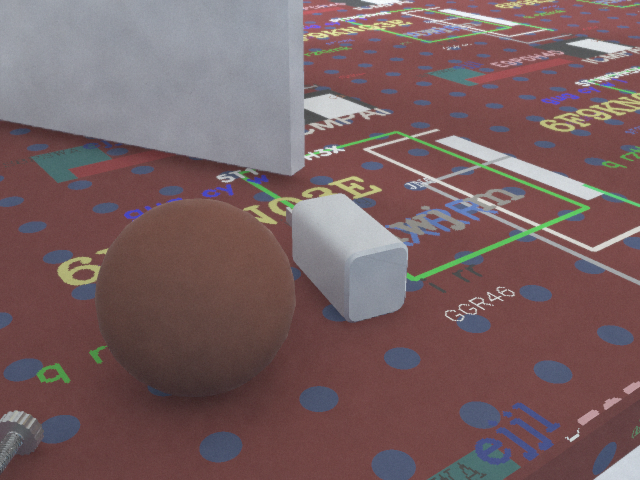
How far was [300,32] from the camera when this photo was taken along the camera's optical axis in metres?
0.325

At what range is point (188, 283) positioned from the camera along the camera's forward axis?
18.0 cm

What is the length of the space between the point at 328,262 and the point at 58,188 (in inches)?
6.64

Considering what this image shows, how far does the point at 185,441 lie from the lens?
196 millimetres

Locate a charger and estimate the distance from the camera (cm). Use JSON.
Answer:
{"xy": [349, 256], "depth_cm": 23.3}

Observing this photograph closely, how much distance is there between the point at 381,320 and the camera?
0.247 metres

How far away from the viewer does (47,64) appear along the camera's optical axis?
388 millimetres

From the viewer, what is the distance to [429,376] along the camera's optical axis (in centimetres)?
22.0

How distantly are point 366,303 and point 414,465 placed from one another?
6.7 centimetres

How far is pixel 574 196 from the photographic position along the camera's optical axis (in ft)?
1.115

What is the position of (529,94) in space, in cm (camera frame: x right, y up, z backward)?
(14.3, 9.9, -49.0)

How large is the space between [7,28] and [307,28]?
34.8cm

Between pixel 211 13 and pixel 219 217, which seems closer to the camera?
pixel 219 217

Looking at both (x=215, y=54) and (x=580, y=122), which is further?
(x=580, y=122)

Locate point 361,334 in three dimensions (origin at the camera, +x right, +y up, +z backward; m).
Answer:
(0.014, -0.032, -0.240)

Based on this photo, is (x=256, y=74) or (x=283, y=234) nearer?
(x=283, y=234)

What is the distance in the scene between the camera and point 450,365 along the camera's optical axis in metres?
0.225

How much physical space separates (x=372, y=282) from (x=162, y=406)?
0.079 m
